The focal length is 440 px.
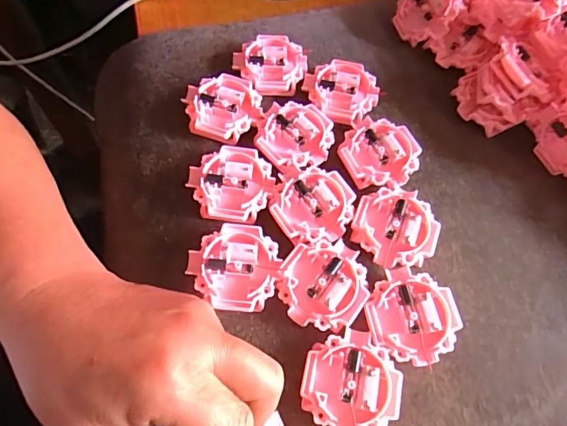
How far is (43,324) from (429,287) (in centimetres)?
20.4

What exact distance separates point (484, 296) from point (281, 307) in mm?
128

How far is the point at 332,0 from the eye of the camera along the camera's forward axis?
390 mm

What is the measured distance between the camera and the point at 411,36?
35.5 cm

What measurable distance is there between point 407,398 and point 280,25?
0.973 ft

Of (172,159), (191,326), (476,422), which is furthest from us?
(172,159)

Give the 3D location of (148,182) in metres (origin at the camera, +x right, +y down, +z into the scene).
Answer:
(-0.093, -0.021, 0.301)

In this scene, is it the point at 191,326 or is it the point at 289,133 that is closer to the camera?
the point at 191,326

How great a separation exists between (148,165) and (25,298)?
12.9cm

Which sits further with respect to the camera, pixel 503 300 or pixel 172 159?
pixel 172 159

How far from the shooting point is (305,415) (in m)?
0.240

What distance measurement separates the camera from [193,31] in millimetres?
357

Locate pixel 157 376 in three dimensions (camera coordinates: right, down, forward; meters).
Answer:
(-0.050, 0.064, 0.172)

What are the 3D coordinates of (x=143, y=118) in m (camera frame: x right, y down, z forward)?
(-0.104, -0.070, 0.324)

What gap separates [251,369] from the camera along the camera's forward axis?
0.197m

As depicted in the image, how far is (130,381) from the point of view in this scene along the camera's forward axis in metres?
0.172

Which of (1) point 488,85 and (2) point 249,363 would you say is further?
(1) point 488,85

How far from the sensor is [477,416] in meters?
0.244

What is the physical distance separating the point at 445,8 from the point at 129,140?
0.860ft

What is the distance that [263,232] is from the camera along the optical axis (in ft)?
0.894

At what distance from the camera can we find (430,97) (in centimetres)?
34.1

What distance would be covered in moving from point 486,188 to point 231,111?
190 mm

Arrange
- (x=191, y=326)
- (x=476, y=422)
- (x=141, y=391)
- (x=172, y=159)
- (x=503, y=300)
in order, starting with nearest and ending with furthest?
(x=141, y=391)
(x=191, y=326)
(x=476, y=422)
(x=503, y=300)
(x=172, y=159)
